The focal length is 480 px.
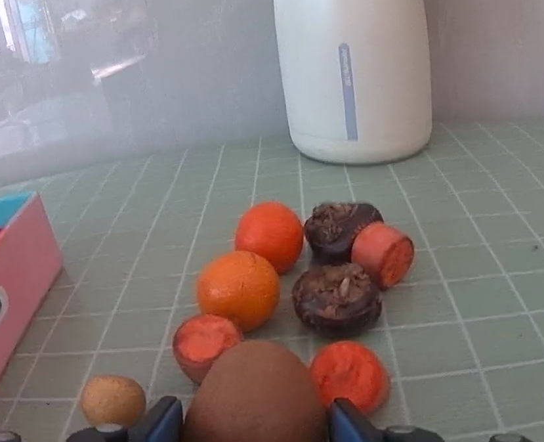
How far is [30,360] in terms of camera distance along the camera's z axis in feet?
0.772

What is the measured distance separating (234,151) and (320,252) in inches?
9.00

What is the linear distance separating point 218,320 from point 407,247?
10.5 centimetres

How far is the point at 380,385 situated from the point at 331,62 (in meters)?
0.266

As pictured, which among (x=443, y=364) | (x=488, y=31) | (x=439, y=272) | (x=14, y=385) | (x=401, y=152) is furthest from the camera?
(x=488, y=31)

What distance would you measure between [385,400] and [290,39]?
296 mm

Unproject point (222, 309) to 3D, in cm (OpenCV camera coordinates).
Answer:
(-2.2, 4.0, 21.6)

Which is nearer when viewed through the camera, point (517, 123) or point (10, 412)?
point (10, 412)

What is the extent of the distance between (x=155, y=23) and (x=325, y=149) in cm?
23.3

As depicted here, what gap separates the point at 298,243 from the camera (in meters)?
0.266

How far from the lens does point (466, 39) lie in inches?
17.95

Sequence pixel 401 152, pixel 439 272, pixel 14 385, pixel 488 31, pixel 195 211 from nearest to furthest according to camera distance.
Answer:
1. pixel 14 385
2. pixel 439 272
3. pixel 195 211
4. pixel 401 152
5. pixel 488 31

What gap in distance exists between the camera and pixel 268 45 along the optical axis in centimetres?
48.0

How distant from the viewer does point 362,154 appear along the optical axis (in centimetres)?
39.0

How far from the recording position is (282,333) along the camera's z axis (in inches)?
9.05

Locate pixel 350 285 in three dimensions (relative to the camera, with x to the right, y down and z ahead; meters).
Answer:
(0.035, 0.028, 0.217)

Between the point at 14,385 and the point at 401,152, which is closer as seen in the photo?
the point at 14,385

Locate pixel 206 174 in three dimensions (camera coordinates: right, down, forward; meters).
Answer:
(-0.058, -0.042, 0.432)

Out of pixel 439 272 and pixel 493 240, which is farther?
pixel 493 240

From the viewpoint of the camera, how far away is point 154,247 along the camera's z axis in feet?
1.075

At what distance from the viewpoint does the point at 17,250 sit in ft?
0.858

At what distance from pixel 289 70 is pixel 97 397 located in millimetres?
307

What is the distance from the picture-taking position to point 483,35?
0.452 meters
